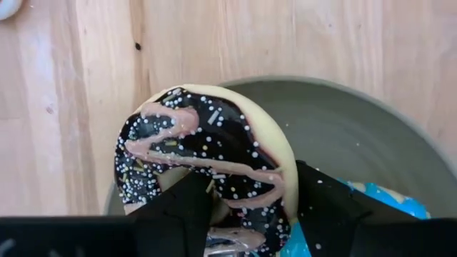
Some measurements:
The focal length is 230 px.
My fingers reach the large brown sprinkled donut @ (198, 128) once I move 21 millimetres left, 28 millimetres up and 20 millimetres back.
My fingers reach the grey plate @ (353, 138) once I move 58 millimetres right, 6 millimetres up and 23 millimetres forward.
